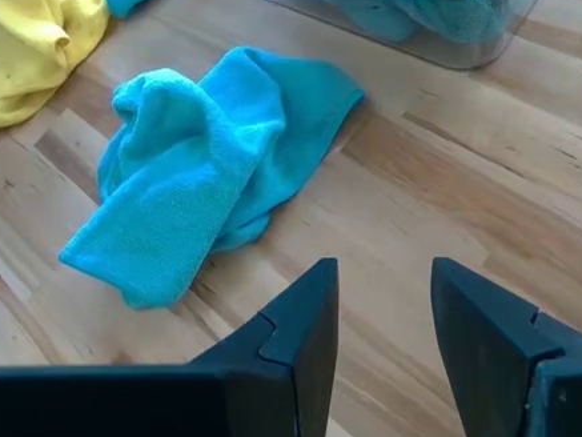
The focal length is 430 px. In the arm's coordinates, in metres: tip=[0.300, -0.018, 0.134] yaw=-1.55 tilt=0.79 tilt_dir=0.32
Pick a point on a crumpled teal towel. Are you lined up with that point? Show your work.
Crumpled teal towel: at (204, 173)
Where the gripper would land, going straight down: (446, 332)
Offset right in the picture: about -0.130 m
Offset up in the picture: about 0.090 m
Picture right, in the arm's axes = (cos(yaw), sin(yaw)) = (cos(-1.55), sin(-1.55)) = (0.021, -1.000)
Picture up, in the arm's axes = (-sin(yaw), cos(yaw)) = (1.000, 0.021)
Move = offset right * picture right + offset up * picture up = -0.130 * (0.021, -1.000) + 0.090 * (1.000, 0.021) = (0.087, 0.132) m
Goal = tip + move = (0.300, -0.018) + (0.087, 0.132) = (0.387, 0.114) m
Distance to move = sqrt(0.087^2 + 0.132^2) = 0.158 m
Lined up (within 0.02 m)? 0.158 >= 0.02, so no
